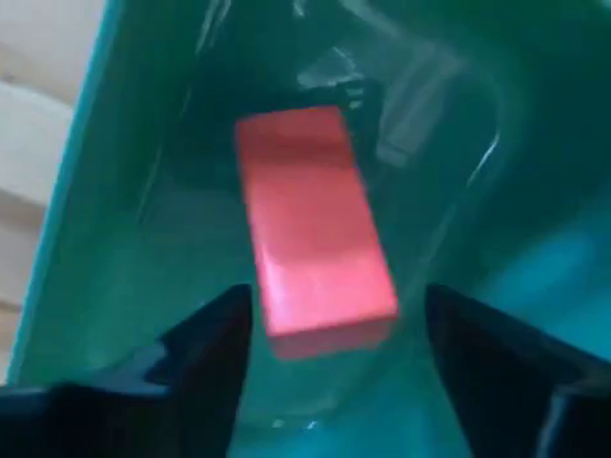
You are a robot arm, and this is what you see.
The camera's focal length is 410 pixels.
depth of the point at (533,102) (inches): 5.6
the red block at (316,274)/the point at (136,223) closer to camera: red block at (316,274)
the red block at (316,274) to the point at (485,62) dist (inches): 3.8
the point at (457,222) camera depth (inches): 6.5
the point at (508,326) → the point at (167,289) length (inches): 4.9
